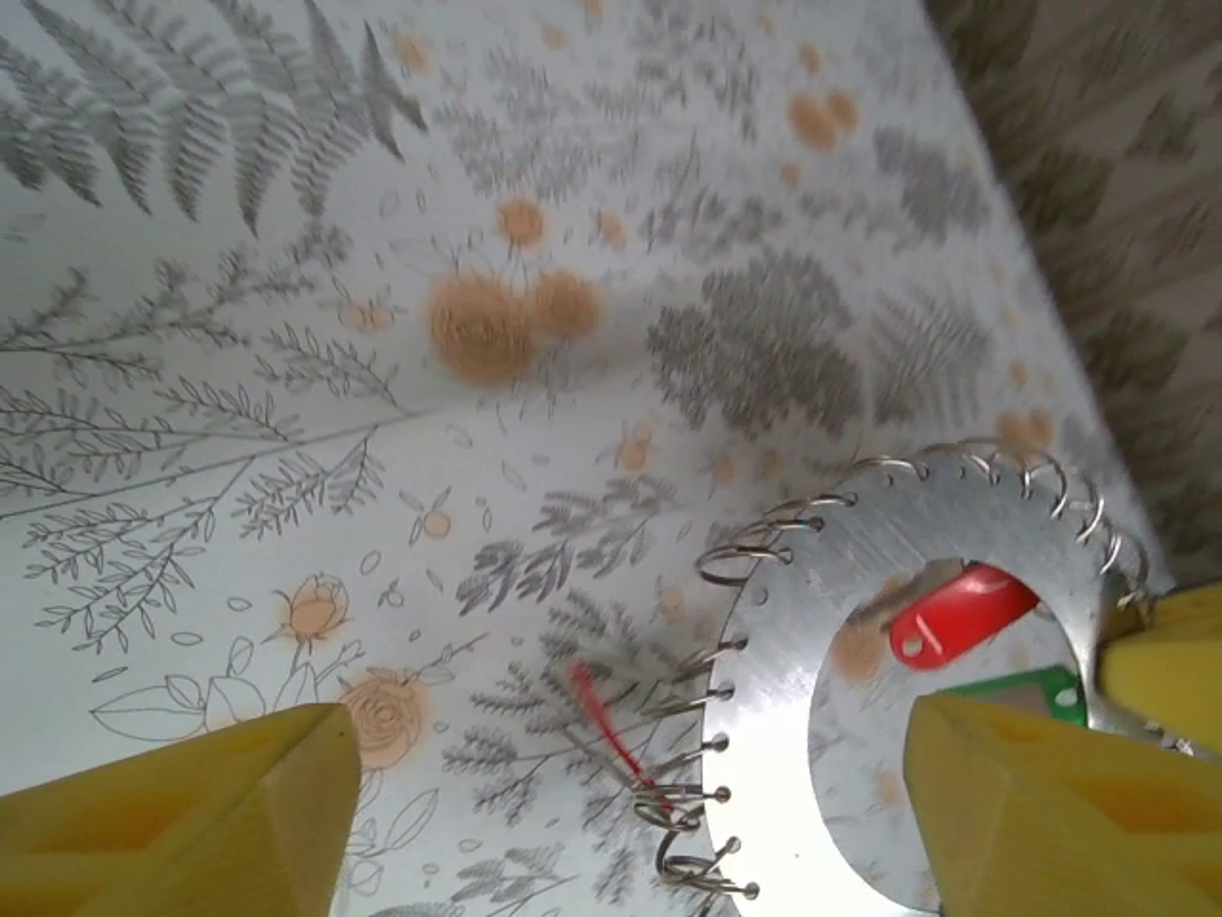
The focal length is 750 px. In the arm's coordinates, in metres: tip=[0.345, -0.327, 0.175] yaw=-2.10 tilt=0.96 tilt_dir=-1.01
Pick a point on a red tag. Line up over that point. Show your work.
Red tag: at (961, 616)
Where the gripper would land: (334, 738)
Error right in the picture ≈ 0.138 m
Error up in the picture ≈ 0.031 m
Picture right, in the arm's axes = (cos(yaw), sin(yaw)) = (cos(-2.10), sin(-2.10)) = (-0.505, -0.863)
Picture up, in the arm's axes = (-sin(yaw), cos(yaw)) = (0.863, -0.505)
Move = error right × picture right + error up × picture up = 0.138 × (-0.505, -0.863) + 0.031 × (0.863, -0.505) = (-0.043, -0.135) m
Goal = tip + move = (0.345, -0.327) + (-0.043, -0.135) = (0.302, -0.462) m
Distance to move = √((-0.043)² + (-0.135)²) = 0.142 m
Lined up before the move (within 0.02 m)? 0.142 ≥ 0.02, so no
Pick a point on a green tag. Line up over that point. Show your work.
Green tag: at (1041, 690)
Where the gripper would land: (334, 738)
Error right in the picture ≈ 0.166 m
Error up in the picture ≈ 0.011 m
Picture right, in the arm's axes = (cos(yaw), sin(yaw)) = (cos(-2.10), sin(-2.10)) = (-0.505, -0.863)
Picture up, in the arm's axes = (-sin(yaw), cos(yaw)) = (0.863, -0.505)
Move = error right × picture right + error up × picture up = 0.166 × (-0.505, -0.863) + 0.011 × (0.863, -0.505) = (-0.074, -0.149) m
Goal = tip + move = (0.345, -0.327) + (-0.074, -0.149) = (0.271, -0.476) m
Distance to move = √((-0.074)² + (-0.149)²) = 0.166 m
Lined up before the move (within 0.02 m)? 0.166 ≥ 0.02, so no
